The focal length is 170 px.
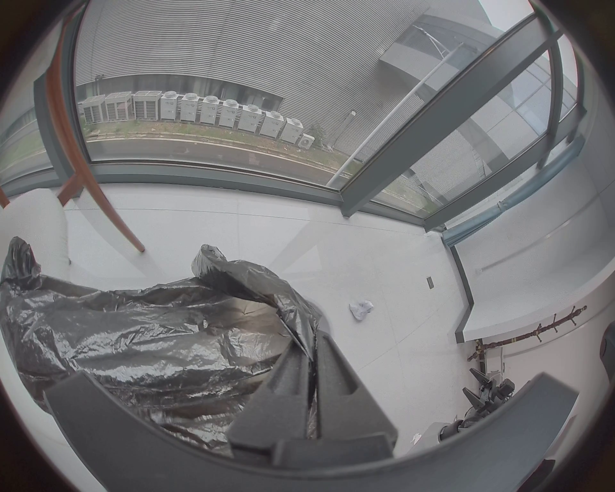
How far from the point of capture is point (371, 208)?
1166mm

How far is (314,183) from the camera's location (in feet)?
2.827

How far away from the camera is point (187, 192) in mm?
557

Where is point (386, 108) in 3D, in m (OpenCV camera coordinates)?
(0.325, -0.570, 0.527)

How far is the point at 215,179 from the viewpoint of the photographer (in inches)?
23.20

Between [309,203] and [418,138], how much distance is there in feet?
2.044

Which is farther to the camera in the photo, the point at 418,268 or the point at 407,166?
the point at 418,268

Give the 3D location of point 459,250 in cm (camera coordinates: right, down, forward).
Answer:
(229.3, 6.9, 199.4)

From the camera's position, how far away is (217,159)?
1.860 ft

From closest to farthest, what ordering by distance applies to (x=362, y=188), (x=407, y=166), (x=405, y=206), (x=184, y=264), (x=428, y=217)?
1. (x=184, y=264)
2. (x=407, y=166)
3. (x=362, y=188)
4. (x=405, y=206)
5. (x=428, y=217)

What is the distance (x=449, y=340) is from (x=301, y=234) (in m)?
1.794

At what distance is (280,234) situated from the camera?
2.366ft

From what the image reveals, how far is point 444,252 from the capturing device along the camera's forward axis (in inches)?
77.76

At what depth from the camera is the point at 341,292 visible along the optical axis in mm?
770

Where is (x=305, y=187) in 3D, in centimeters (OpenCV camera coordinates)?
(-1.1, -30.8, 85.1)

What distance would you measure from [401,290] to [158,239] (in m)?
1.340

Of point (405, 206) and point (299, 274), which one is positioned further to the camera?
point (405, 206)

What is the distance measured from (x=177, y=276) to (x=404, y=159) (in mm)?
1011

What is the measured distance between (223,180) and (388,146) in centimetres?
76.7

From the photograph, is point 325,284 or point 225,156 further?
point 325,284

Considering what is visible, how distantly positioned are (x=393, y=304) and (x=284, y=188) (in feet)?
3.033

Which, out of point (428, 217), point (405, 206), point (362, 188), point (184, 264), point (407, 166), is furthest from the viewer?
point (428, 217)

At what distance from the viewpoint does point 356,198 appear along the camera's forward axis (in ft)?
2.869
